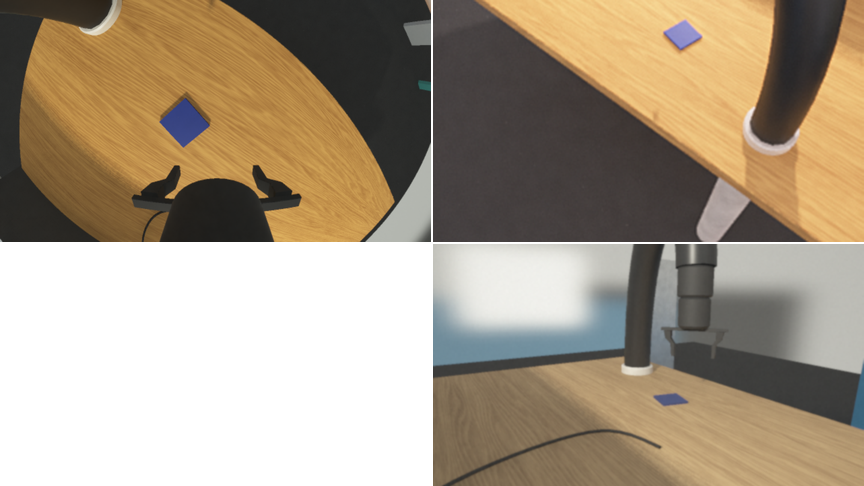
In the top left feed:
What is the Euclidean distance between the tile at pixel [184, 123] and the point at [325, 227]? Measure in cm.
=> around 48.8 cm
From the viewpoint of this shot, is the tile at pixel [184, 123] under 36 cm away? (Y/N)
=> Y
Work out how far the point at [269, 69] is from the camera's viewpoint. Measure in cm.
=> around 23.1 cm
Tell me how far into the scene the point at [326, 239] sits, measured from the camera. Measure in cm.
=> around 35.7 cm
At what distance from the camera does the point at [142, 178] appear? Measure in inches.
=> around 10.8 in
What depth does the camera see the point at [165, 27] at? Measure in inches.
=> around 8.3 in
